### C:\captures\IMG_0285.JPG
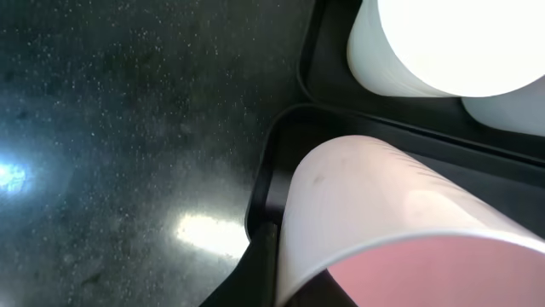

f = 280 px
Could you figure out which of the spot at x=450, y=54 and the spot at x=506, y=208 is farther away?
spot at x=506, y=208

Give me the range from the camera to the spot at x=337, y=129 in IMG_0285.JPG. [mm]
185

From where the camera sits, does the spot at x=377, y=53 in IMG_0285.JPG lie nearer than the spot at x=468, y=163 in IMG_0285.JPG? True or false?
True

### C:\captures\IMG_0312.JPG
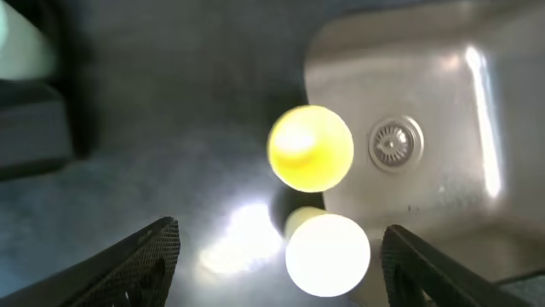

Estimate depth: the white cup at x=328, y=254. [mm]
238

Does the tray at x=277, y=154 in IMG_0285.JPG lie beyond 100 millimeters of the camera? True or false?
True

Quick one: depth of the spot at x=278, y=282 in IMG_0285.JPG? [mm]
66

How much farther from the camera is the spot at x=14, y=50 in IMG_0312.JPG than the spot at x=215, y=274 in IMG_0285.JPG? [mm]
38

